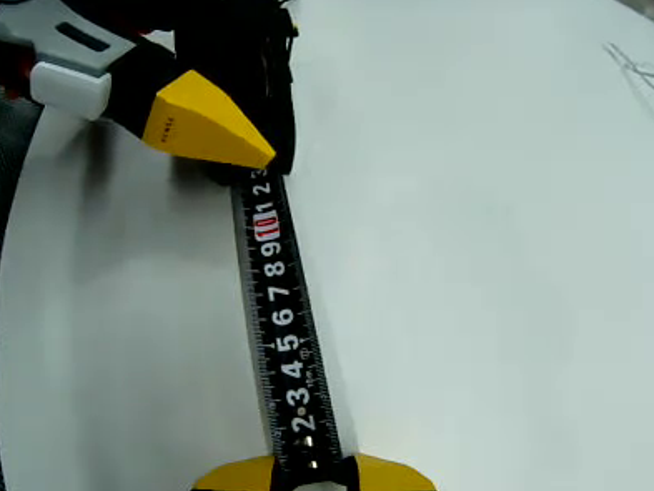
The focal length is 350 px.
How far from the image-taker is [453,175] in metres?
0.166

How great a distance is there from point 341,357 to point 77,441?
0.127 m

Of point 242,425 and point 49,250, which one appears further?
point 49,250

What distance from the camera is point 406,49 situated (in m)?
0.210

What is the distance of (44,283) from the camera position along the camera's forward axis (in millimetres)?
141

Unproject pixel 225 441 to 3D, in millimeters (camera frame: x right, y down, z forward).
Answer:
(-39, 74, 115)

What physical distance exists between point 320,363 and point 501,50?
26.2 centimetres

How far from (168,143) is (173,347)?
8.1cm

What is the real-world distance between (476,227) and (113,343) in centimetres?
17.3

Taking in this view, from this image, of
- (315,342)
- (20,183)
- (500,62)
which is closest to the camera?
(315,342)

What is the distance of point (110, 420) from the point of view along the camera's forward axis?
11.6cm

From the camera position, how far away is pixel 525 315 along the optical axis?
0.138 m

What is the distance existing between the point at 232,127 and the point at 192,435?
117mm

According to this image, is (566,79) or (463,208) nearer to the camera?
(463,208)

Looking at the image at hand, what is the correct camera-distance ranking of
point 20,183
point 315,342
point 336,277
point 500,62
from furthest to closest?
point 500,62 → point 20,183 → point 336,277 → point 315,342

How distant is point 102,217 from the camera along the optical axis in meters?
0.157

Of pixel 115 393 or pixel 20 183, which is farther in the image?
pixel 20 183

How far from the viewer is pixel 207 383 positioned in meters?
0.125

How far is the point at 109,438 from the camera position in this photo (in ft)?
0.368

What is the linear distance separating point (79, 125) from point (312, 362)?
21.7cm

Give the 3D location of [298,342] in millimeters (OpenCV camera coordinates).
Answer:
(-9, 32, 114)

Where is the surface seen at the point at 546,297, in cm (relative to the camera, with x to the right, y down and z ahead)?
(10.4, 2.2, 14.2)

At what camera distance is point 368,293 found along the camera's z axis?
0.141 m
